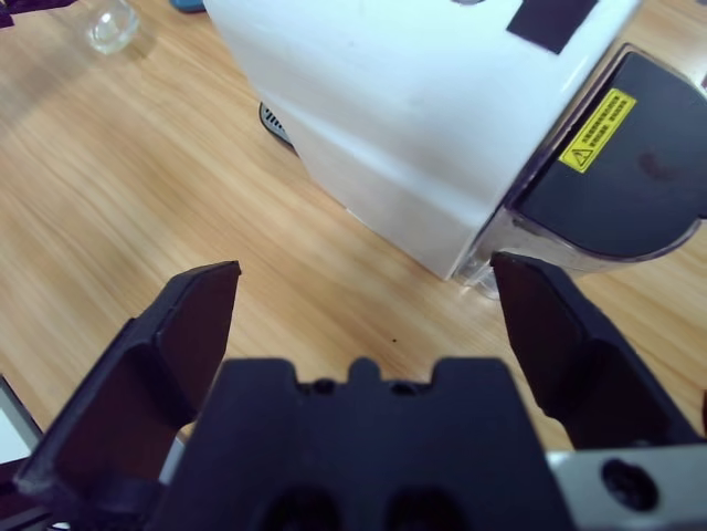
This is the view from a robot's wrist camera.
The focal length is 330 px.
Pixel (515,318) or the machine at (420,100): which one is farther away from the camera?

The machine at (420,100).

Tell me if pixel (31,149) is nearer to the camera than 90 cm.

Yes.

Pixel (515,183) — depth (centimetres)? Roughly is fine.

15 cm.

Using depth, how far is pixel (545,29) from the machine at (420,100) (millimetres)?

46 mm.

